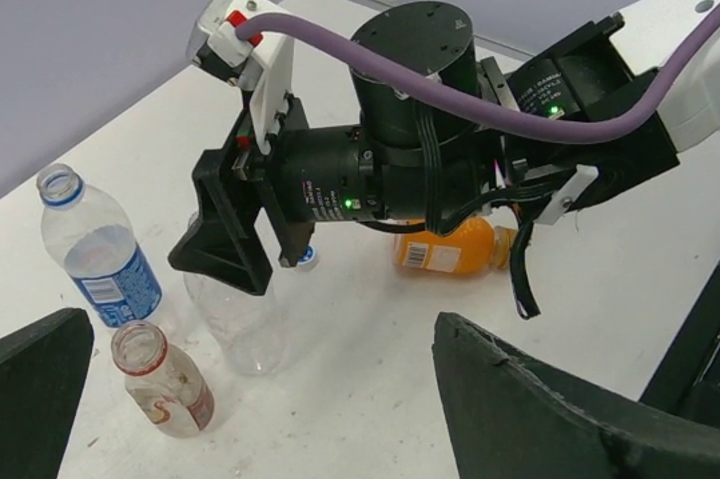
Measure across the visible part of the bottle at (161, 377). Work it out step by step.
True size ≈ 5.6 cm
Edge pixels: (135, 399), (189, 356)
Apparent size = sqrt((189 - 135)^2 + (399 - 356)^2) = 69 px
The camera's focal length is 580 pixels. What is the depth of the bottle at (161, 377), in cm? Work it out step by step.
Distance from the camera = focal length * true size / apparent size = 580 * 5.6 / 69 = 47.1 cm
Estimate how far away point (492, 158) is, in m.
0.291
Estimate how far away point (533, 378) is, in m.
0.097
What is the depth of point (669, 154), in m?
0.273
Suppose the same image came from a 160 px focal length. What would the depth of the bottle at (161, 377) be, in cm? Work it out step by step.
Distance from the camera = focal length * true size / apparent size = 160 * 5.6 / 69 = 13.0 cm
